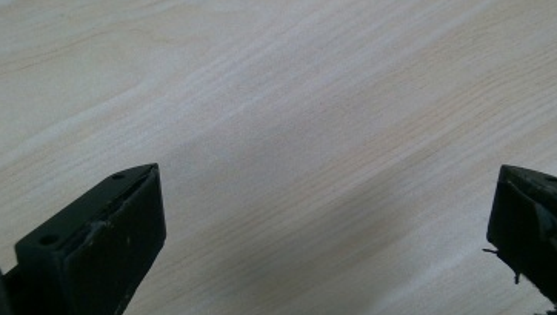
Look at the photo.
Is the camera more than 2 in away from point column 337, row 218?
yes
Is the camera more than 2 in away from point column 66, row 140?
yes
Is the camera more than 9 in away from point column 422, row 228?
no
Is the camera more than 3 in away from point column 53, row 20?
yes
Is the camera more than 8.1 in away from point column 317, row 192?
no
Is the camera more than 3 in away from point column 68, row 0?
yes
